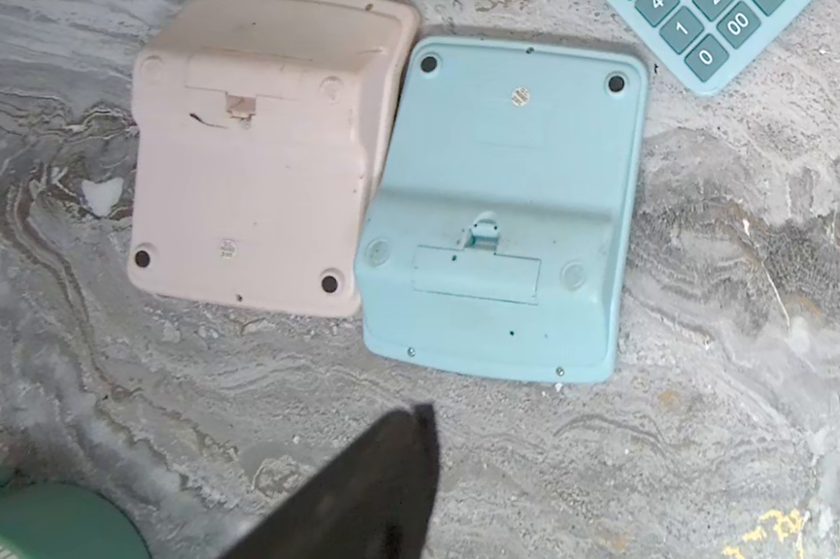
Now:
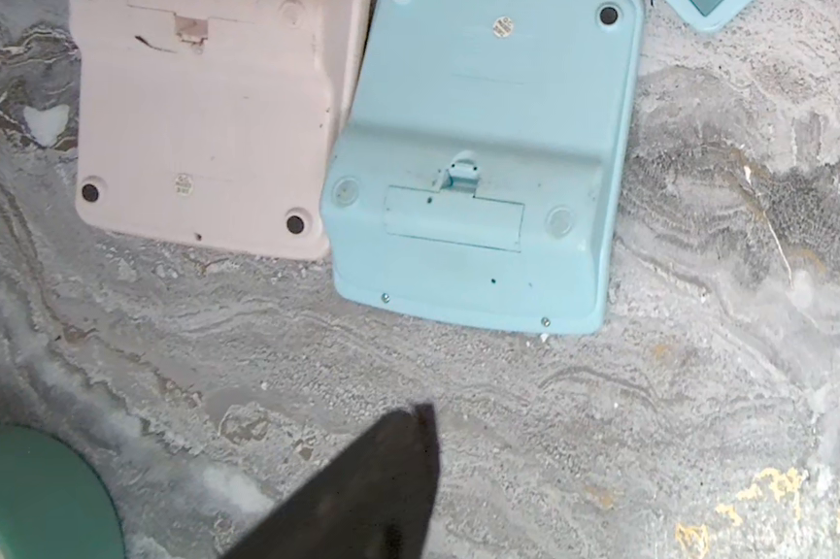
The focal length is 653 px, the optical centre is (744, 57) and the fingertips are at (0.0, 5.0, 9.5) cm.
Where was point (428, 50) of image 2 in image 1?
[453, 120]
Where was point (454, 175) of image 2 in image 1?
[476, 234]
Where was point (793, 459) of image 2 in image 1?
[796, 501]
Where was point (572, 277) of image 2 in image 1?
[585, 327]
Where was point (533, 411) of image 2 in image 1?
[549, 459]
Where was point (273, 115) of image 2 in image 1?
[312, 182]
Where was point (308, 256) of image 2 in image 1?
[340, 314]
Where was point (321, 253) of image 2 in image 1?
[352, 311]
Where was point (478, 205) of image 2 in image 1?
[498, 261]
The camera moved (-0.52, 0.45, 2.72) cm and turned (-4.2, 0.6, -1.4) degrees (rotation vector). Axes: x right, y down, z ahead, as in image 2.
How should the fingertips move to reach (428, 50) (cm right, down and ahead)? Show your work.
Match in image 1: (453, 120)
Lens distortion: small
Without the rotation = (453, 120) rotated by (4.2, -0.6, 1.4) degrees = (445, 65)
Shift in x = 445 - 428 = 17 px
Pixels from centre = 445 - 744 = -299 px
Depth = (focal length * move right - pixels from centre * move ahead) / shift = (653 * (-0.52) - (-299) * 2.72) / 17 = (-339.56 - (-813.28)) / 17 = 473.72 / 17 = 27.9 cm
Right of the camera = (x - centre x) * depth / focal length = (428 - 744) * 27.9 / 653 = -13.5 cm
Down from the camera = (y - centre y) * depth / focal length = (50 - 57) * 27.9 / 653 = -0.3 cm
From the fingertips = (right, down, depth) - fingertips = (-13.5, -0.3, 27.9) - (0.0, 5.0, 9.5) = (-13.5, -5.3, 18.4) cm
Between the fingers? no
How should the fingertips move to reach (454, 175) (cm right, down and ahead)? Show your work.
Match in image 1: (476, 234)
Lens distortion: small
Without the rotation = (476, 234) rotated by (4.2, -0.6, 1.4) degrees = (469, 178)
Shift in x = 469 - 454 = 15 px
Pixels from centre = 469 - 744 = -275 px
Depth = (focal length * move right - pixels from centre * move ahead) / shift = (653 * (-0.52) - (-275) * 2.72) / 15 = (-339.56 - (-748)) / 15 = 408.44 / 15 = 27.2 cm
Right of the camera ≈ -12.0 cm
Down from the camera ≈ 4.5 cm
From the fingertips = (right, down, depth) - fingertips = (-12.0, 4.5, 27.2) - (0.0, 5.0, 9.5) = (-12.0, -0.5, 17.7) cm
Between the fingers? no
